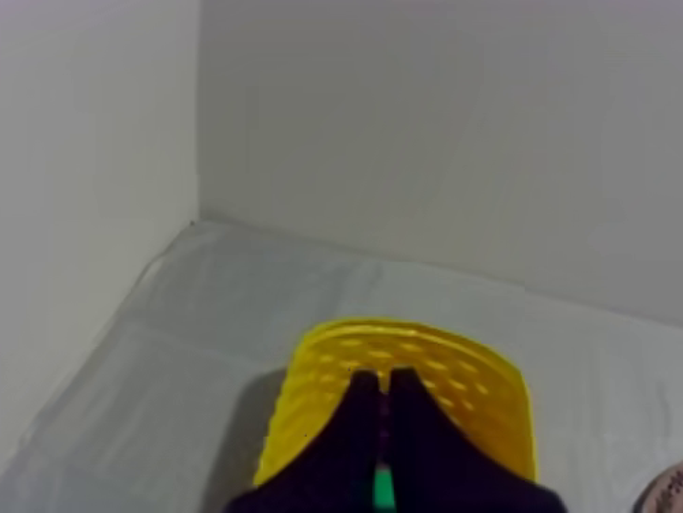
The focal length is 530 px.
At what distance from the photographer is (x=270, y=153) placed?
26.71 inches

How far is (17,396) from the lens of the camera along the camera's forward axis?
410 millimetres

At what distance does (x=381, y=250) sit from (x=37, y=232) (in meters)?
0.442

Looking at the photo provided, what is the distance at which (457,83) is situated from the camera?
57.3 cm

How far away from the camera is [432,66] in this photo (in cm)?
57.0

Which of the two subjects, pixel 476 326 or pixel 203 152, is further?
pixel 203 152

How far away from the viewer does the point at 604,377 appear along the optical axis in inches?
22.10

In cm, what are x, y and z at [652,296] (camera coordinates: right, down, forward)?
(42.7, 5.5, 63.5)

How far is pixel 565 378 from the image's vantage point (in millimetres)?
559

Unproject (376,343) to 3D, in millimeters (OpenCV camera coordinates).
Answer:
(31, 76, 457)

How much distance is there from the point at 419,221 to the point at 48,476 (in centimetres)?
52.4

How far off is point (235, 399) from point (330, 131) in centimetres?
34.0

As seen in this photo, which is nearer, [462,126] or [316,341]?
[316,341]

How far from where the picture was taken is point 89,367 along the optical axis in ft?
1.672

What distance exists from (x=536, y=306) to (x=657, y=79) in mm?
331

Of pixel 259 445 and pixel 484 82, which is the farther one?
pixel 484 82

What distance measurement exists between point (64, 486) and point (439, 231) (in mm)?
528

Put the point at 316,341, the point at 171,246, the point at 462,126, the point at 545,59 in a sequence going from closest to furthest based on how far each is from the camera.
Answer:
the point at 316,341, the point at 545,59, the point at 462,126, the point at 171,246

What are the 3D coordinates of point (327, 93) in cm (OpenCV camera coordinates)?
(-1.8, -19.7, 61.8)

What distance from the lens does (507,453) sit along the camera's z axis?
15.43 inches

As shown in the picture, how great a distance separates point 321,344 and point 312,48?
358mm

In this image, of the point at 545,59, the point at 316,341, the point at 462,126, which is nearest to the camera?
the point at 316,341

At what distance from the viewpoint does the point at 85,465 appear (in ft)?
1.361
